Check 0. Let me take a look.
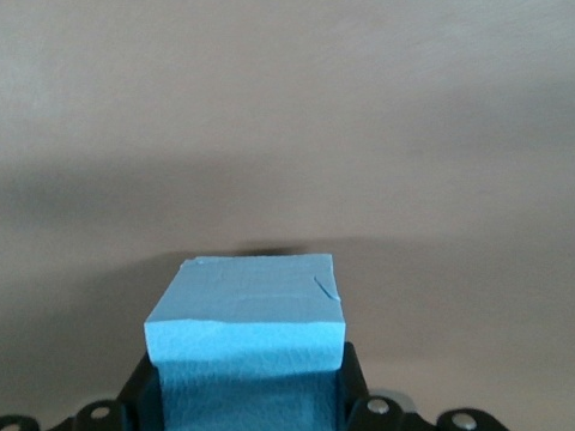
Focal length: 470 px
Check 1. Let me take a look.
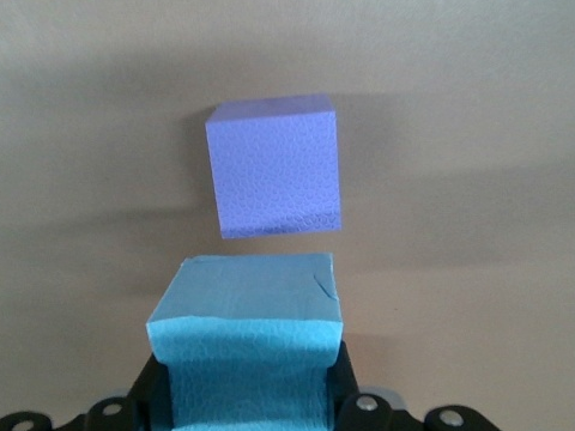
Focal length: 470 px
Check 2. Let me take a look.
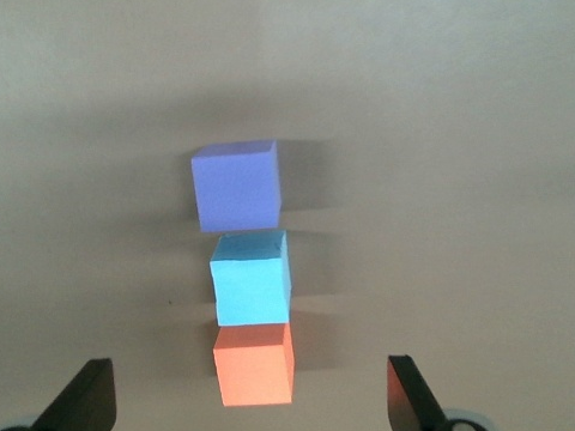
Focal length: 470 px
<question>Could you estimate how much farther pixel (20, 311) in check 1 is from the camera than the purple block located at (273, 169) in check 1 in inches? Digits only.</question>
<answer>4.0</answer>
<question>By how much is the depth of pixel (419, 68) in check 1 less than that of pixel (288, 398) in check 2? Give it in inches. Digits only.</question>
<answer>6.2</answer>
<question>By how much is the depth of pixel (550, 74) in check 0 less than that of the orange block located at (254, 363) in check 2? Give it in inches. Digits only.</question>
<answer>7.8</answer>
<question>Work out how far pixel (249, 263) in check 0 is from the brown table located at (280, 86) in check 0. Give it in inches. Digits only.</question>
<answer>3.1</answer>
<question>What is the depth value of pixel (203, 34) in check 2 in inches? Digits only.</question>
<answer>14.5</answer>
